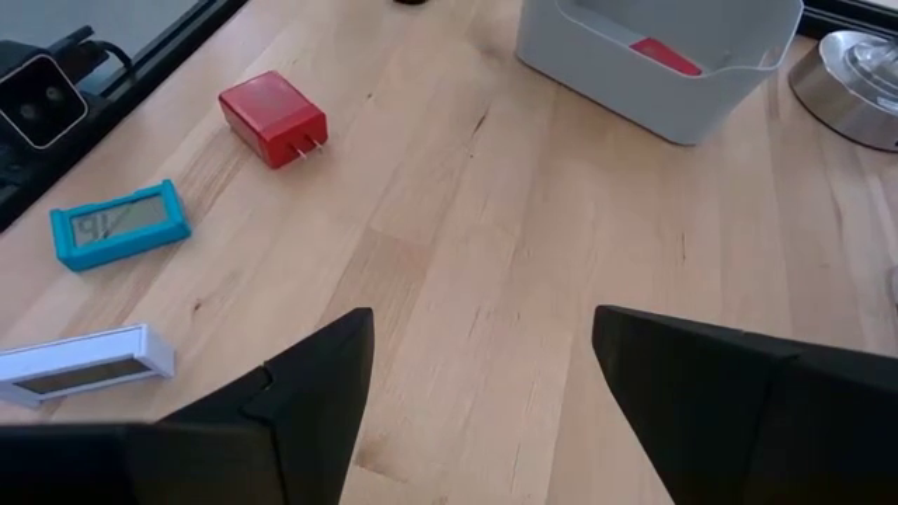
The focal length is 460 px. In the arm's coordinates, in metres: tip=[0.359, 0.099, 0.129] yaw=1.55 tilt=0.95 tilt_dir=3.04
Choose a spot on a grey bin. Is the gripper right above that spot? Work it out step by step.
Grey bin: at (731, 35)
Spot straight below the gripper: (435, 445)
Offset right in the image: about 0.256 m
Offset up in the image: about 0.341 m
Image right, in the arm's axes = (cos(yaw), sin(yaw)) = (cos(1.55), sin(1.55)) = (0.021, 1.000)
Image up, in the arm's axes = (-sin(yaw), cos(yaw)) = (-1.000, 0.021)
Move = offset right * image right + offset up * image up = 0.256 * (0.021, 1.000) + 0.341 * (-1.000, 0.021) = (-0.336, 0.263) m
New position = tip + move = (0.359, 0.099) + (-0.336, 0.263) = (0.023, 0.362) m
Length of the move = sqrt((-0.336)^2 + 0.263^2) = 0.427 m
Lined up (within 0.02 m)? 0.427 >= 0.02, so no
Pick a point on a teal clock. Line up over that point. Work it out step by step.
Teal clock: at (107, 230)
Spot straight below the gripper: (435, 445)
Offset right in the image: about -0.187 m
Offset up in the image: about 0.103 m
Image right, in the arm's axes = (cos(yaw), sin(yaw)) = (cos(1.55), sin(1.55)) = (0.021, 1.000)
Image up, in the arm's axes = (-sin(yaw), cos(yaw)) = (-1.000, 0.021)
Move = offset right * image right + offset up * image up = -0.187 * (0.021, 1.000) + 0.103 * (-1.000, 0.021) = (-0.107, -0.185) m
New position = tip + move = (0.359, 0.099) + (-0.107, -0.185) = (0.252, -0.086) m
Length of the move = sqrt((-0.107)^2 + (-0.185)^2) = 0.214 m
Already lined up (within 0.02 m)? 0.214 >= 0.02, so no
